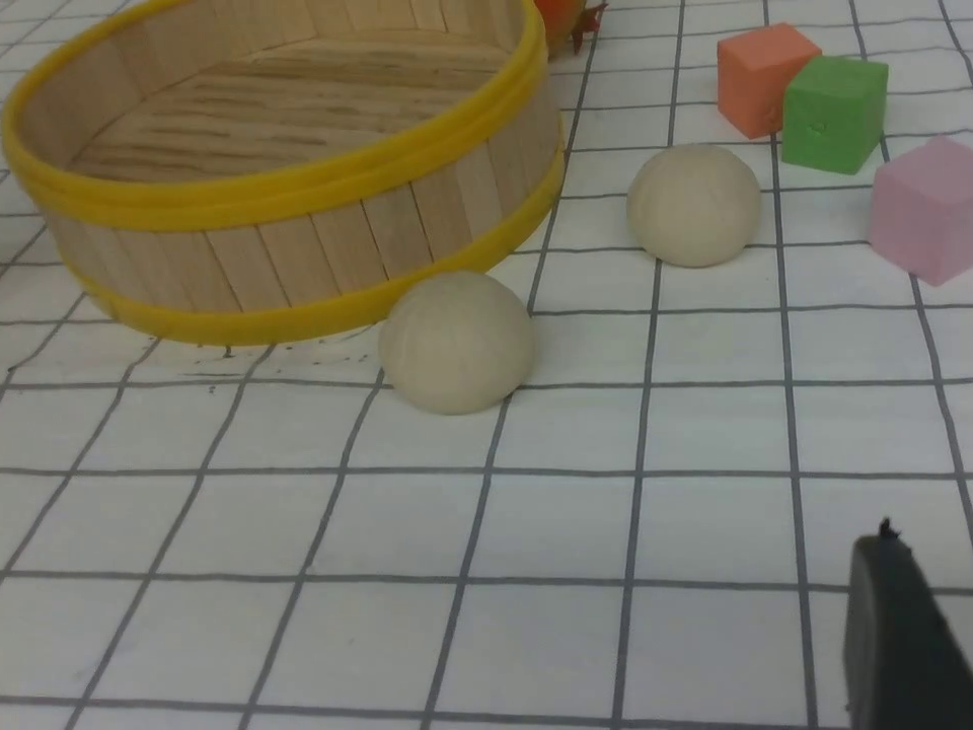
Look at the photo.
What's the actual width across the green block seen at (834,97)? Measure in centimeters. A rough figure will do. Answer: 4
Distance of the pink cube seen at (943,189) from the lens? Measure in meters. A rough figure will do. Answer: 0.32
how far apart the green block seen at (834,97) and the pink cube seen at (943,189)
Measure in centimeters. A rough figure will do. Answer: 8
